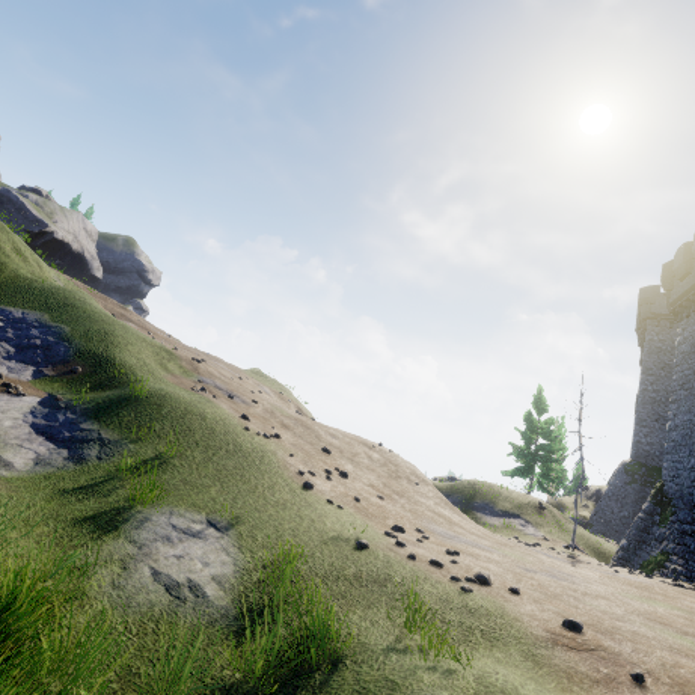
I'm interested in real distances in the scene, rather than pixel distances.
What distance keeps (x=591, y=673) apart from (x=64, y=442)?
10207 millimetres

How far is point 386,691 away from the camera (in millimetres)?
5227

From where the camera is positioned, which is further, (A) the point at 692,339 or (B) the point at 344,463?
(A) the point at 692,339

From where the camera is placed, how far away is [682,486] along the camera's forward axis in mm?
24884

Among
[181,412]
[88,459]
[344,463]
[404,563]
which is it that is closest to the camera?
[404,563]

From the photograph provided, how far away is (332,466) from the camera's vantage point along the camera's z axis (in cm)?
1495

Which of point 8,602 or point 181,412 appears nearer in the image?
point 8,602

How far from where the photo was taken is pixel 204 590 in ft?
22.6

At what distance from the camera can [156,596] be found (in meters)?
6.52

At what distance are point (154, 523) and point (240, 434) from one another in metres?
5.11

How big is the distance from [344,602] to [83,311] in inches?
646

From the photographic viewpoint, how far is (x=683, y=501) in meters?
24.1

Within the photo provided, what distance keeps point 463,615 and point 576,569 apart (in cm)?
928

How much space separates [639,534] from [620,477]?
2032 cm

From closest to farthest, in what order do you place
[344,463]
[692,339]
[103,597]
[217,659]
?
[217,659] → [103,597] → [344,463] → [692,339]

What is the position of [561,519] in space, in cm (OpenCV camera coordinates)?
(1311, 1053, 3077)

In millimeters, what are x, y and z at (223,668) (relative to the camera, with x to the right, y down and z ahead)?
(-1418, 3636, 5617)

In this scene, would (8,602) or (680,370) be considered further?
(680,370)

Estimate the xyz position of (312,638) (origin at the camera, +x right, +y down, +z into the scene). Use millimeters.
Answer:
(-438, 3528, 6038)

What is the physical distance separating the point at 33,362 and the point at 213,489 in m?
8.35

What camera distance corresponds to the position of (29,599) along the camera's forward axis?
15.8 feet

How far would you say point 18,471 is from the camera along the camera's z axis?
8.79 metres

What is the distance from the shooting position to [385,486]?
15.9 m
